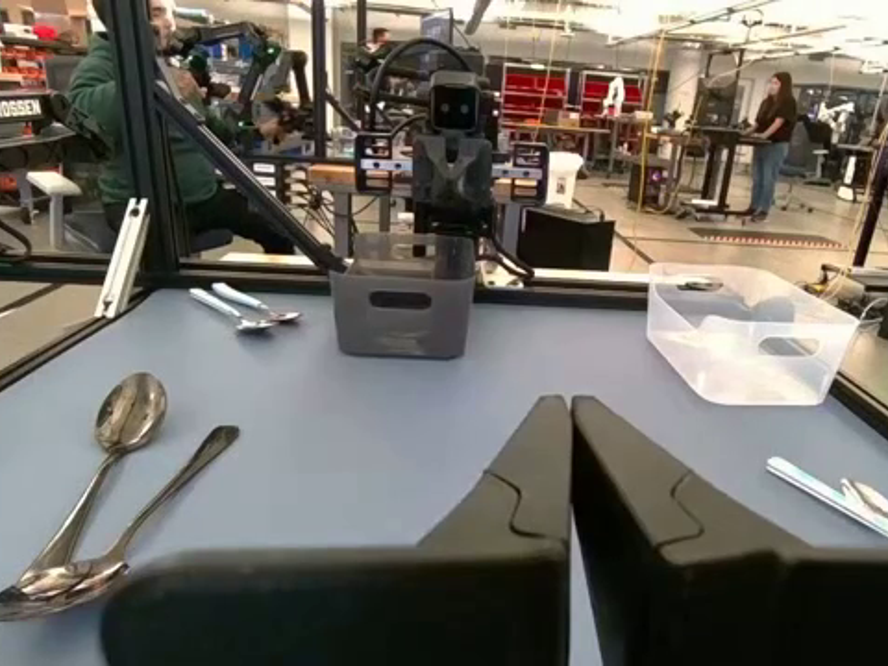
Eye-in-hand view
With pixel columns counted from the left edge, is the centre column minus the shiny spoon near (132,409)'s column positive or negative?
Answer:
Positive.
If you cut the photo in half but wanted to keep the shiny spoon near (132,409), which half would you throw away, left or right?
Answer:
Right.
